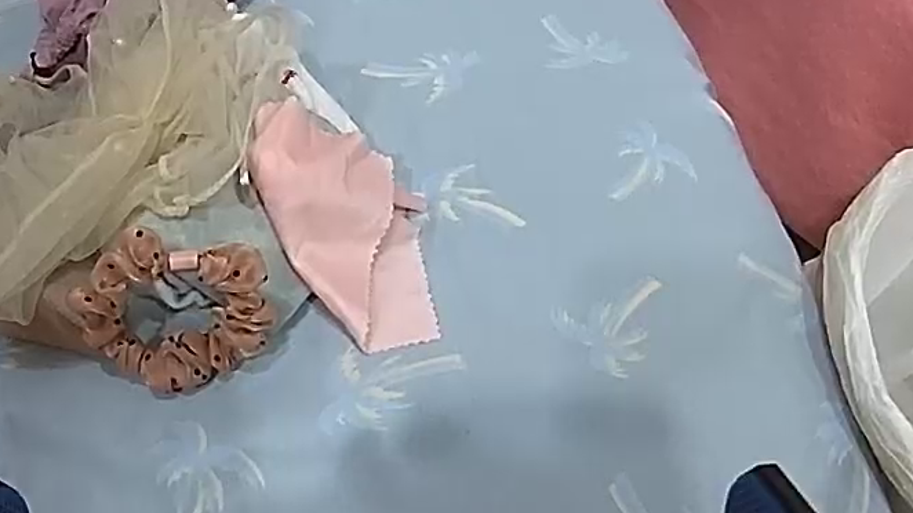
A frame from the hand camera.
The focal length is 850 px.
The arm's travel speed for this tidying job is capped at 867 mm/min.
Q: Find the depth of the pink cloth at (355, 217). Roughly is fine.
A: 34 centimetres.
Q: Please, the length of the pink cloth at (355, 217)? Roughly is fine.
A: 11 centimetres.
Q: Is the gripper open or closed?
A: The gripper is open, with its dark tips far apart at the bottom corners.
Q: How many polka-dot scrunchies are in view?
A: One
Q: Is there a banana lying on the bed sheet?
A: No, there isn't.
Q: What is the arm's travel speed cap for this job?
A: 867 mm/min
